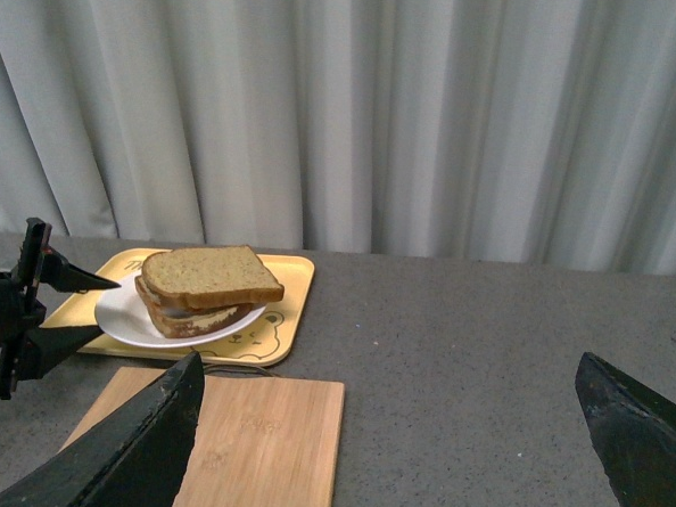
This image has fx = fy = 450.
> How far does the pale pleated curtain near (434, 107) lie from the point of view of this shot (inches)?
It's 24.0 in away.
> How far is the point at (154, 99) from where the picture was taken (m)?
Somewhere near 0.608 m.
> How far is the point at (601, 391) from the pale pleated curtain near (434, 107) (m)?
It comes to 0.570 m.
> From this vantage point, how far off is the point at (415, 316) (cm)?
Around 57.1 cm.
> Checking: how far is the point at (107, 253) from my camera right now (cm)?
Around 70.6 cm.
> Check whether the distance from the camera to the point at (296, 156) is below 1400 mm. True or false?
true
